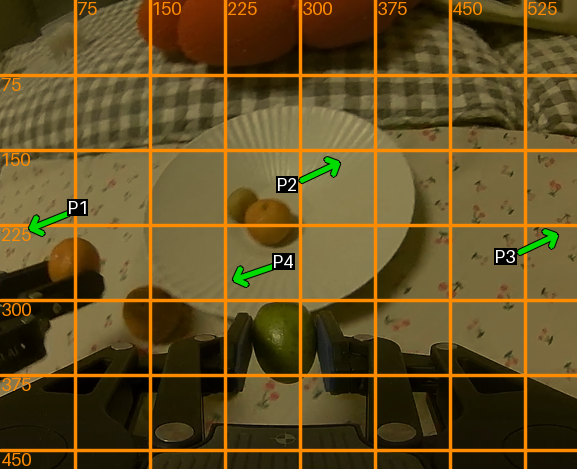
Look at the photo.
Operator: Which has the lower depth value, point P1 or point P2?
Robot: Closer: point P2
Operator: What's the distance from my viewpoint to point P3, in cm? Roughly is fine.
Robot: It's about 26 cm away.
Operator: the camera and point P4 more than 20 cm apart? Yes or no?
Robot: yes
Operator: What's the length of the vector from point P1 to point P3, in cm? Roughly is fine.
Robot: Somewhere around 54 cm.
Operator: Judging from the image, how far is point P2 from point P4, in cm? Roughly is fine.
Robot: Roughly 13 cm.
